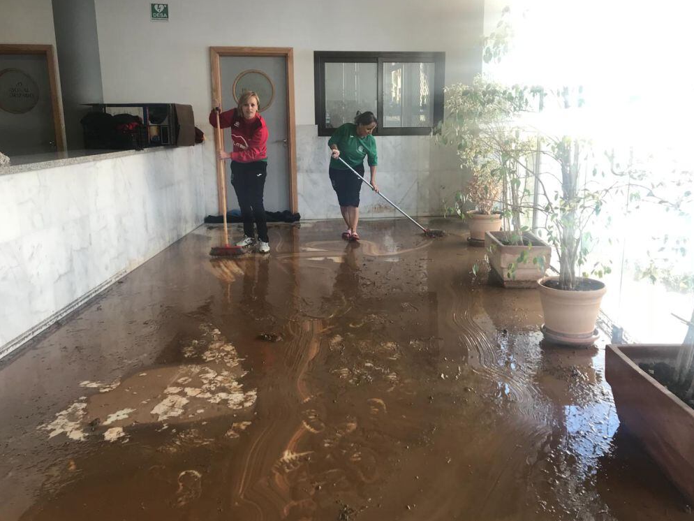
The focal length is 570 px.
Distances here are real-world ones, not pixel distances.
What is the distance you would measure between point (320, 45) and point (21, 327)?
5068 mm

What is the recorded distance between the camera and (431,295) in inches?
164

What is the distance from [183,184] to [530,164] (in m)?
3.77

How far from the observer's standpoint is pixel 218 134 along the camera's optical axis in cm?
534

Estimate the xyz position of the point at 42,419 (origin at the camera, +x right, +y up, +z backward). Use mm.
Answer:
(-1305, -680, -2470)

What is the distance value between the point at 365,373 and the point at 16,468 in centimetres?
152

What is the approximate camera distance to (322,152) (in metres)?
7.33

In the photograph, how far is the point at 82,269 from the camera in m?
4.06

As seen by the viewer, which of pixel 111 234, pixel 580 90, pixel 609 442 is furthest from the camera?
pixel 111 234

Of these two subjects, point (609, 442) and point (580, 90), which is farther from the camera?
point (580, 90)

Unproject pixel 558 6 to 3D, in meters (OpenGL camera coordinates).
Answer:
(1.59, 1.91, -4.26)

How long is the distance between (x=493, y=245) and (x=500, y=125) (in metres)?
1.56

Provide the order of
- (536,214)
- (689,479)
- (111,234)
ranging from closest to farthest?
(689,479) → (111,234) → (536,214)

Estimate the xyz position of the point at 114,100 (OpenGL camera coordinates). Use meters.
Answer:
(-2.82, 1.94, -6.95)

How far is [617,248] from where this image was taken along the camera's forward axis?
341 centimetres

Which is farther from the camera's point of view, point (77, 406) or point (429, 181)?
point (429, 181)

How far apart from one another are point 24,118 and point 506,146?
5982mm

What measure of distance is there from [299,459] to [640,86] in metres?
2.25

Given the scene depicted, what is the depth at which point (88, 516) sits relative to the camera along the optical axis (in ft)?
6.09

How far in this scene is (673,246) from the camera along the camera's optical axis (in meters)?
2.08

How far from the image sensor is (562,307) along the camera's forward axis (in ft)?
10.2

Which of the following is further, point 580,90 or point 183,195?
point 183,195

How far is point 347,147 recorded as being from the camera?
587cm
